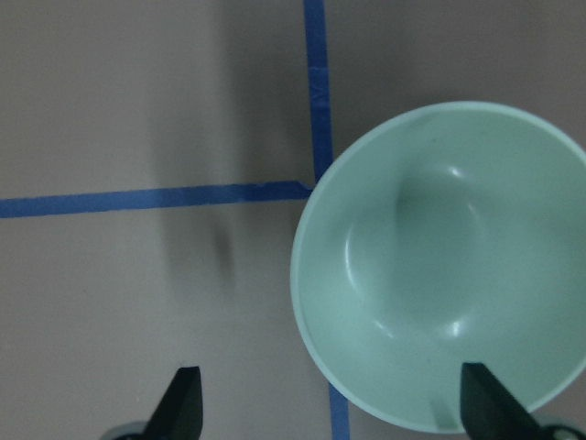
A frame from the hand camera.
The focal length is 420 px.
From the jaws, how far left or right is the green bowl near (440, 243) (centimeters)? right: 6.2 centimeters
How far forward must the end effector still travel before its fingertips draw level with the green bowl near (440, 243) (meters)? 0.063 meters
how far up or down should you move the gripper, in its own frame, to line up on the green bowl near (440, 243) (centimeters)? up: 4.0 centimeters
